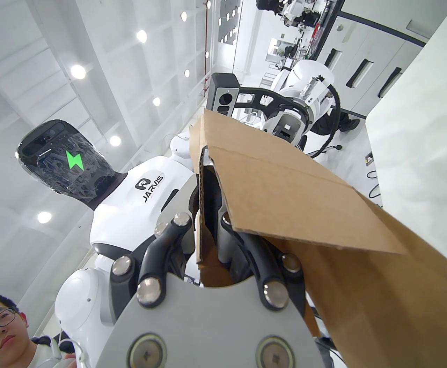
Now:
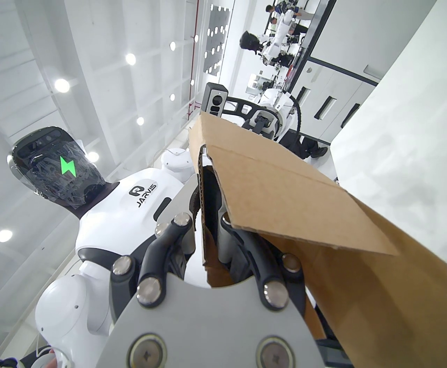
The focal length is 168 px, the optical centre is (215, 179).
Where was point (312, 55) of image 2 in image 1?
[343, 9]
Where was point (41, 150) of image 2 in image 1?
[46, 145]
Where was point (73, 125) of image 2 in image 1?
[93, 111]
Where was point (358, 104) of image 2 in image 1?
[399, 69]
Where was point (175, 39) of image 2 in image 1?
[186, 8]
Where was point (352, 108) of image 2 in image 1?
[392, 74]
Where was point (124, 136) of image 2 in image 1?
[142, 118]
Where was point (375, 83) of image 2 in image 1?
[422, 42]
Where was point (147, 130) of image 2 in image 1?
[164, 111]
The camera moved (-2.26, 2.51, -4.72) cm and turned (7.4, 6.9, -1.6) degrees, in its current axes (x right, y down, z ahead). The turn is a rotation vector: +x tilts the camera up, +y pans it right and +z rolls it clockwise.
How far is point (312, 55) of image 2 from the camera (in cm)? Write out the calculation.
In image 1: (343, 9)
Lens distortion: too large to triangulate
Estimated depth ≈ 65.6 cm
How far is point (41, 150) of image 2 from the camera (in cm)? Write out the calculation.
In image 1: (46, 145)
Lens distortion: too large to triangulate
Estimated depth ≈ 38.4 cm
